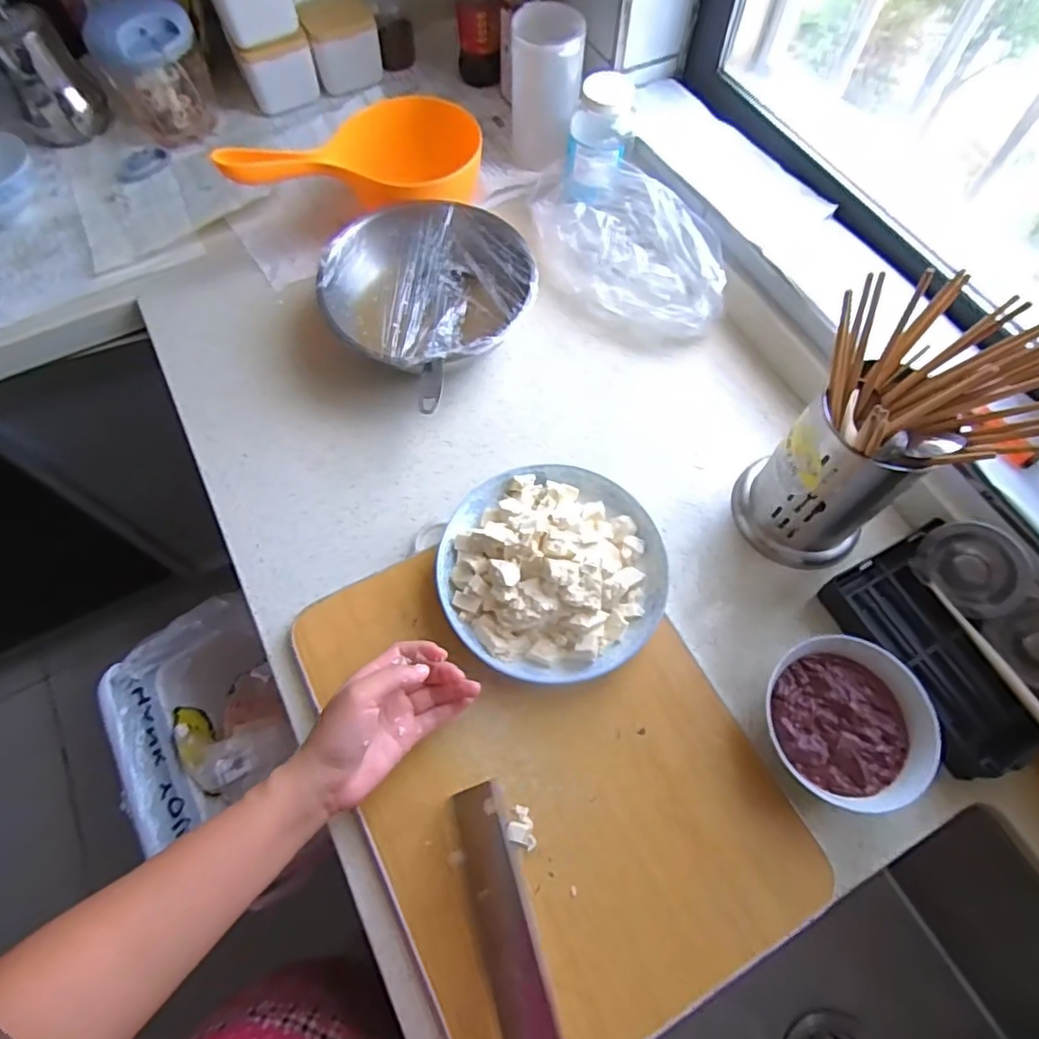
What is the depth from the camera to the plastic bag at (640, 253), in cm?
66.9
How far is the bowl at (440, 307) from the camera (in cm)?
64.8
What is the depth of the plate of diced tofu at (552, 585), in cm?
51.6
